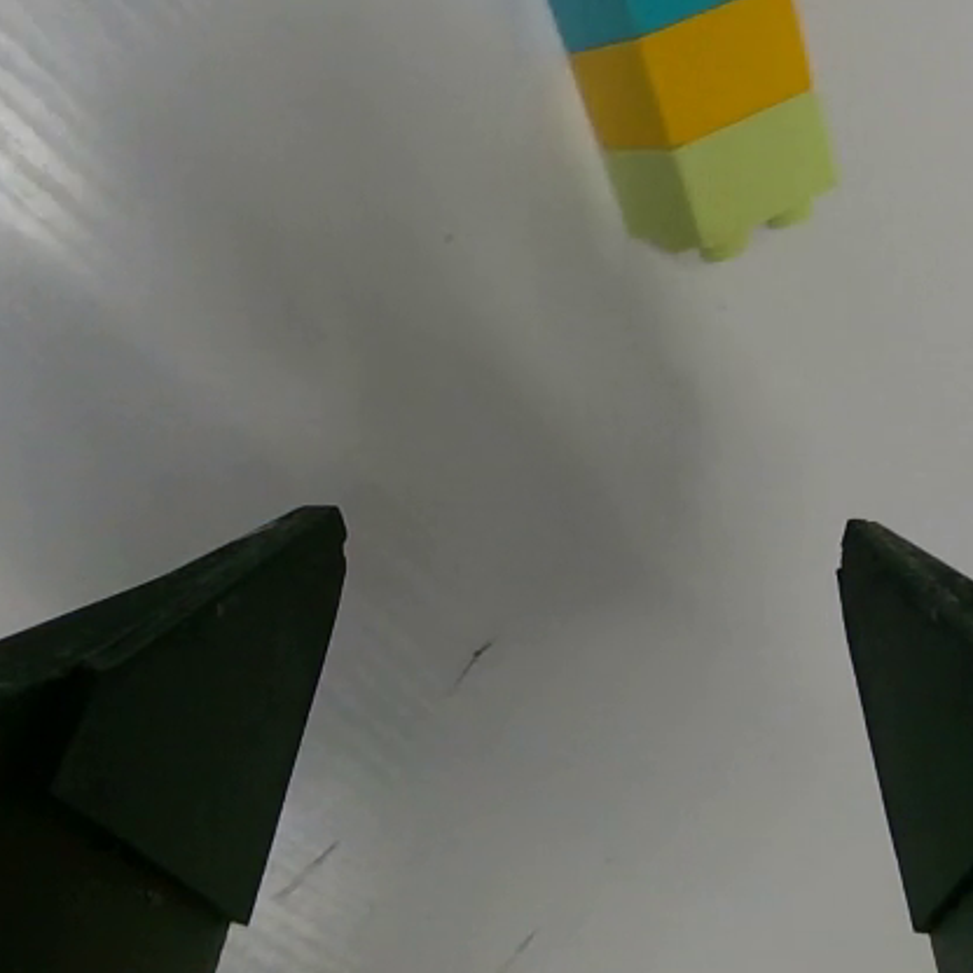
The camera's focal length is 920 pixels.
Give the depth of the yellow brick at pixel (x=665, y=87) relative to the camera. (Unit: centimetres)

15.8 centimetres

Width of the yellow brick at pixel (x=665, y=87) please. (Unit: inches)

0.7 inches

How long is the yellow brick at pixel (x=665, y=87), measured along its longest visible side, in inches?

1.7 inches

